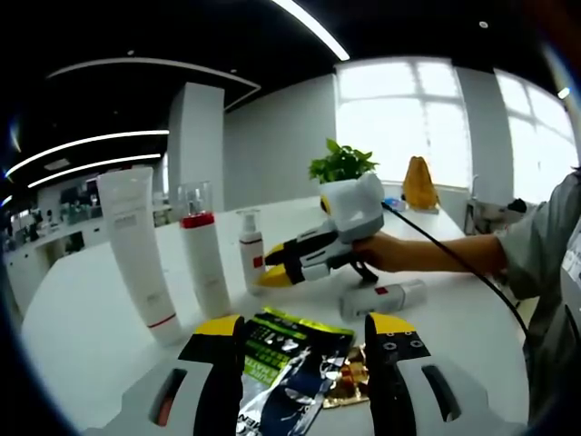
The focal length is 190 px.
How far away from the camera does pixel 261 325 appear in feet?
0.67

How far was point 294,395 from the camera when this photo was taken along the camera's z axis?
4.49 inches

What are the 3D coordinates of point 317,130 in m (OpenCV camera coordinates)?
(0.242, -1.422, 2.508)

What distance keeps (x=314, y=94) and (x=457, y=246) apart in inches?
116.60

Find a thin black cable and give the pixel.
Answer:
[475, 272]

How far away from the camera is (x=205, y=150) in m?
2.49

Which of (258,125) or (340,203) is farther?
(258,125)

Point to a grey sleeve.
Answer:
(545, 250)

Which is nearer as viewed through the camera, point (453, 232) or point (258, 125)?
point (453, 232)

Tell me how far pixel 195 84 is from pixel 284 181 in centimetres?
225.1

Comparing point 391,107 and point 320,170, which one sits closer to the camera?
point 320,170

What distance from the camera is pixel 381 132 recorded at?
2.08 metres

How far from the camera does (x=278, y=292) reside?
0.930 ft

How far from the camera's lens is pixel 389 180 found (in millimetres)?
2193

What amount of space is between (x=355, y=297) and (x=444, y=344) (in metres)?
0.13

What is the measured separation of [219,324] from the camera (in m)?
0.09

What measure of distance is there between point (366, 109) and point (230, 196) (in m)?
3.11

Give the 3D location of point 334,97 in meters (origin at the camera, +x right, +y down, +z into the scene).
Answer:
(0.481, -1.859, 2.233)

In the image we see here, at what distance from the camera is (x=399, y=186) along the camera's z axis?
205.8 centimetres
